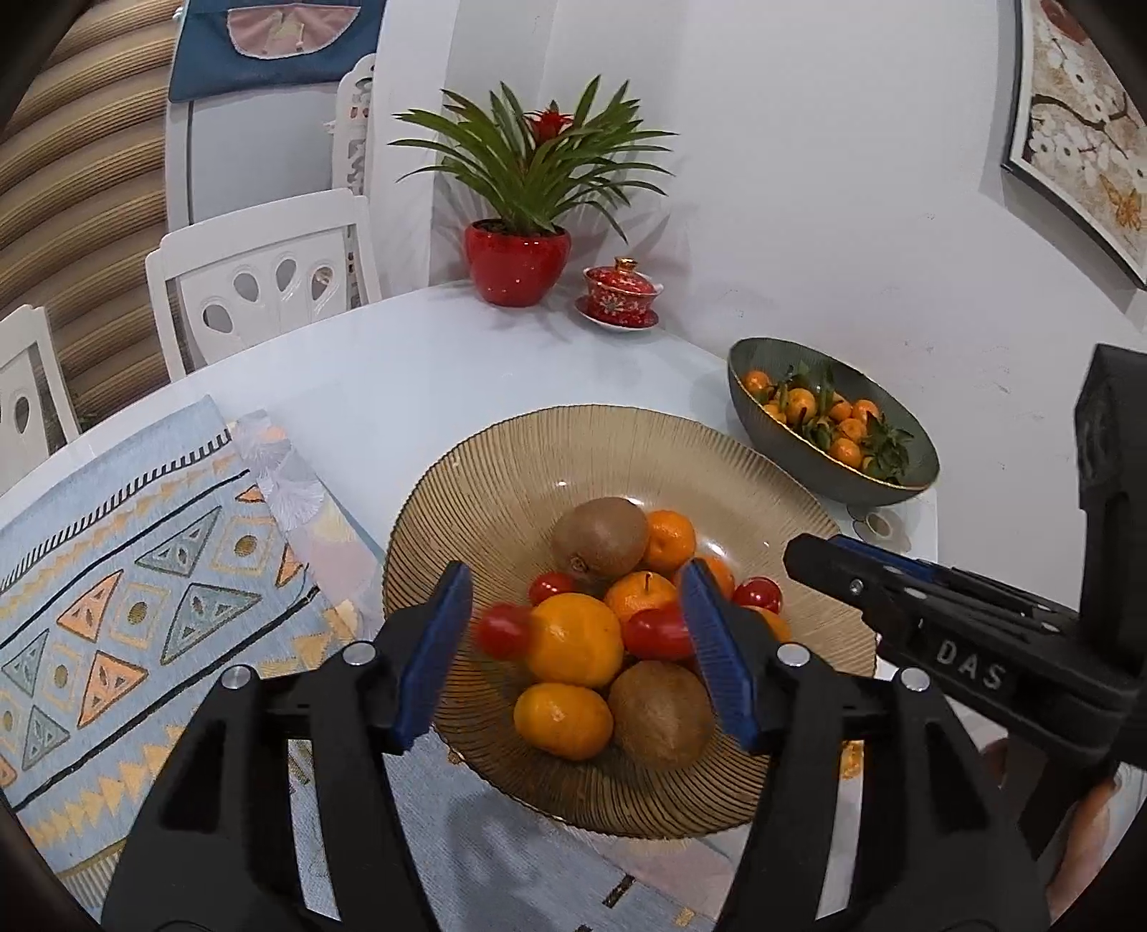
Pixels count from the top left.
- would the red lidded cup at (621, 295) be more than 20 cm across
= No
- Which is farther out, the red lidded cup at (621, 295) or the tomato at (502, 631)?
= red lidded cup
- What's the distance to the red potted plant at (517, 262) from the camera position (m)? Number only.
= 0.543
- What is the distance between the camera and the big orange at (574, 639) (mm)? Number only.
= 198
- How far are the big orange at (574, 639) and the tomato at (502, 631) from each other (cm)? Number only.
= 3.6
